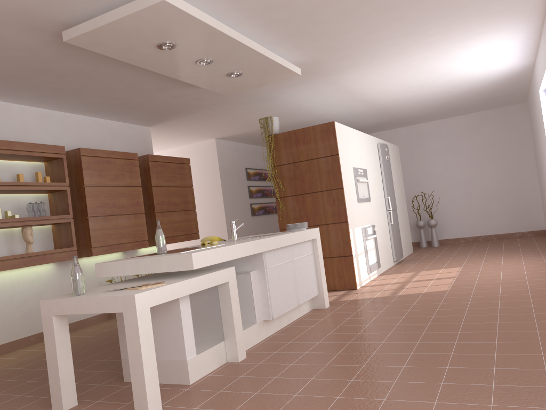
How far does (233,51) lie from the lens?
3.92m

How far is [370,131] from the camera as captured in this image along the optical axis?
32.3 ft

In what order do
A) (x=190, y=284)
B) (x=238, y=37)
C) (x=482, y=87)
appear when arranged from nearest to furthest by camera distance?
(x=190, y=284) < (x=238, y=37) < (x=482, y=87)

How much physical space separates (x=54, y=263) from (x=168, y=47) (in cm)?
285

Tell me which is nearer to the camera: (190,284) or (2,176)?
(190,284)

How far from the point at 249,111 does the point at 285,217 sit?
5.66 feet

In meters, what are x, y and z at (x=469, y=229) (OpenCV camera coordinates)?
(3.88, 0.48, 9.34)

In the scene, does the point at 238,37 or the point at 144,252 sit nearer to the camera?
the point at 238,37

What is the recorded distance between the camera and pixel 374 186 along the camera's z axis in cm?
687

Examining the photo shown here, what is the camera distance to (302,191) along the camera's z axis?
5798mm

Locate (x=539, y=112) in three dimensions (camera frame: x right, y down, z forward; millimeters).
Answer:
(3659, -1268, 6483)

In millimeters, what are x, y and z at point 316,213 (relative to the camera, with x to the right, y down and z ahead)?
(526, 107, 5725)

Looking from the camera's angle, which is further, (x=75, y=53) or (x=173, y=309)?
(x=75, y=53)

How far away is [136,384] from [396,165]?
271 inches

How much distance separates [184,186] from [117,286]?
3.86 metres

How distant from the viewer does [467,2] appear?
390cm

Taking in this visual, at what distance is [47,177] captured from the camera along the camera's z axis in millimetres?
4835

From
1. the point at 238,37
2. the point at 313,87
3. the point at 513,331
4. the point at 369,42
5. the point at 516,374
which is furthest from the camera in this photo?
the point at 313,87

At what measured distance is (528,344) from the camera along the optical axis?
2.82 meters

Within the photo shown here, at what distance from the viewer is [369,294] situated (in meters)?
5.10

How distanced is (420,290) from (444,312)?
3.67 ft

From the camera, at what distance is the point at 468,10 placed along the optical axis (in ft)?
13.3

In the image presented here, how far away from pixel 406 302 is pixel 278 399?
2.34 meters
